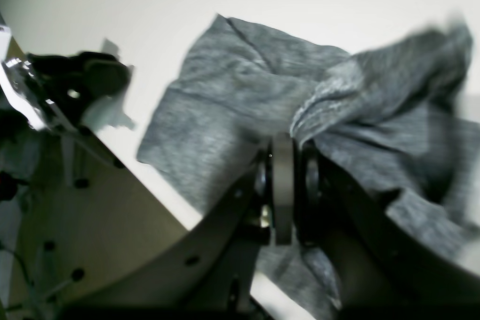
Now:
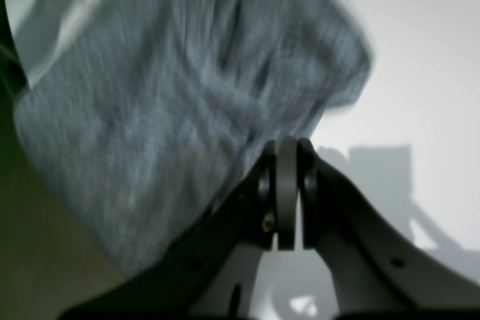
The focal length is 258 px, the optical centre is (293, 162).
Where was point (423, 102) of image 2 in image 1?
[309, 31]
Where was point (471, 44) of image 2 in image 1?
out of view
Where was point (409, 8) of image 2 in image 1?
out of view
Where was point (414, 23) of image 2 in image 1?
out of view
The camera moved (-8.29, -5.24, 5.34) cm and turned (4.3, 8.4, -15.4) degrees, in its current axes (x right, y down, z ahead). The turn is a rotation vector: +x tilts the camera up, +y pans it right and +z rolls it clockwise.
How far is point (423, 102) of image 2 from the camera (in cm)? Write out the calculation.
In image 1: (309, 31)
Lens distortion: small
Corrected for the turn = (309, 31) rotated by (-4.3, -8.4, 15.4) degrees = (302, 59)
Disparity in x = 302 - 423 = -121 px
Pixels from centre = 302 - 293 = 9 px
Depth = (focal length × move right - pixels from centre × move ahead) / disparity = (258 × (-8.29) - 9 × 5.34) / (-121) = (-2138.82 - 48.06) / (-121) = -2186.88 / (-121) = 18.1 cm
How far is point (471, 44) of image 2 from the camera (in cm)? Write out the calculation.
In image 1: out of view, so can't triangulate
Estimated depth ≈ 18.2 cm
